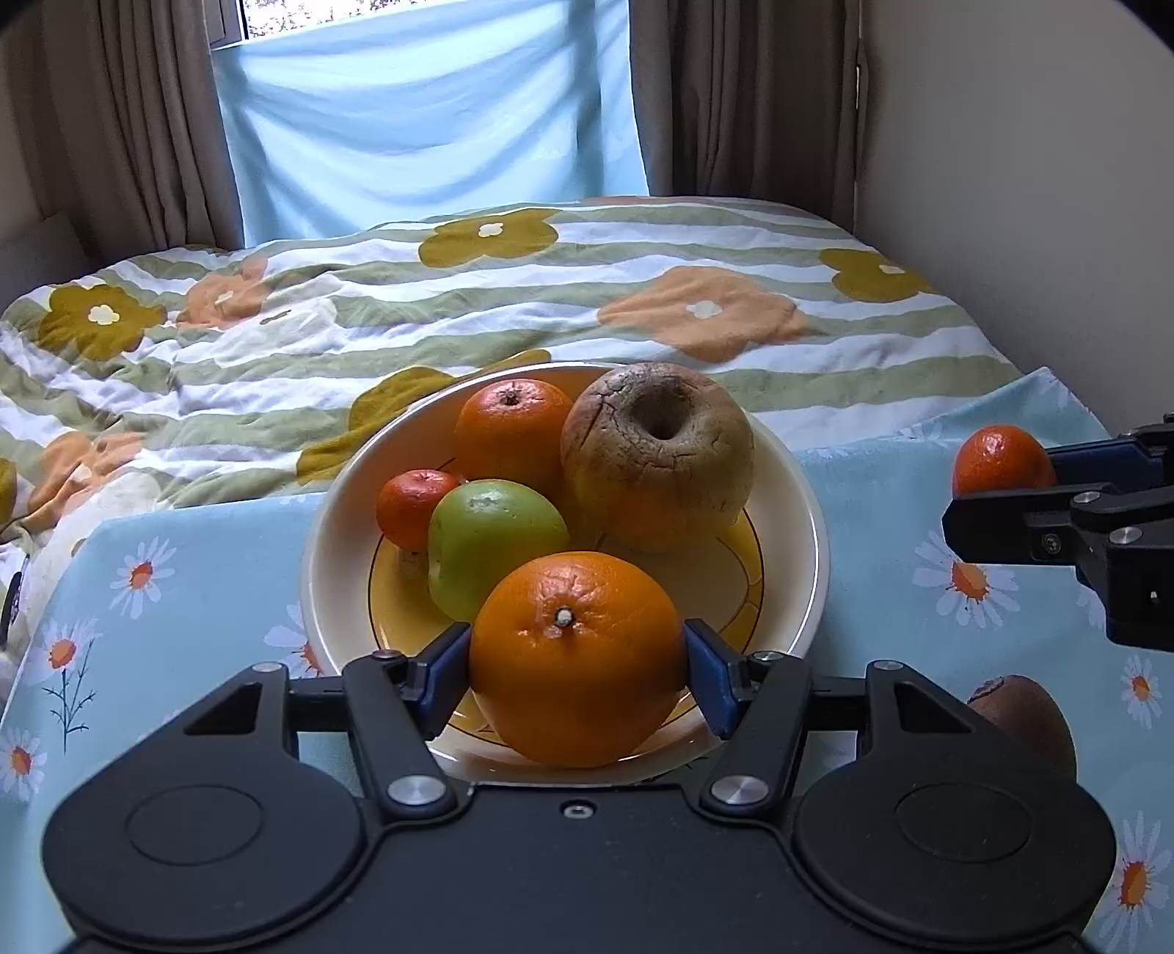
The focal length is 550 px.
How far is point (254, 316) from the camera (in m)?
0.850
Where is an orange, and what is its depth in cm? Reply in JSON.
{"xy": [577, 654], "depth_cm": 11.9}
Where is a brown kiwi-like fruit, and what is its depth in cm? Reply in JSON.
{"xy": [1012, 704], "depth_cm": 13.4}
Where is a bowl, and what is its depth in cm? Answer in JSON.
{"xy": [756, 581], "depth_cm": 20.5}
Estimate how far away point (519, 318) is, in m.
0.726
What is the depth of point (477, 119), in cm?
112.7
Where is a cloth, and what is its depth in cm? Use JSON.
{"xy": [213, 607], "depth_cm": 21.9}
